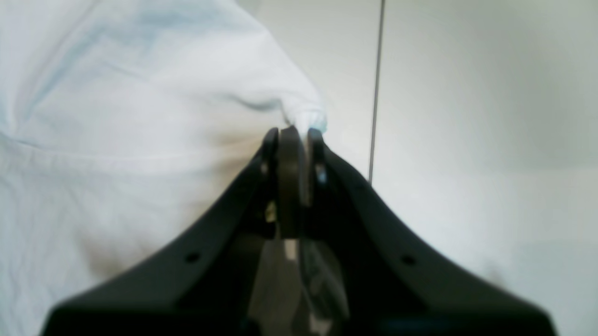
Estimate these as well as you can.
[INFO] camera depth of point [97, 166] (meters): 0.130
[INFO] point [141, 133] camera distance (meters): 0.131
[INFO] point [29, 303] camera range (meters): 0.131
